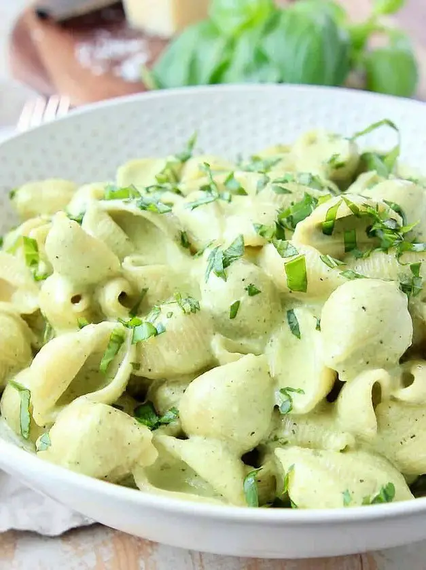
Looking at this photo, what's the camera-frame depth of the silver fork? roughly 55.3 centimeters
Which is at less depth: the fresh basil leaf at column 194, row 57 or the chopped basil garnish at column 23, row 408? the chopped basil garnish
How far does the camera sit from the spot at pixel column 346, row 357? roughly 35.2 centimeters
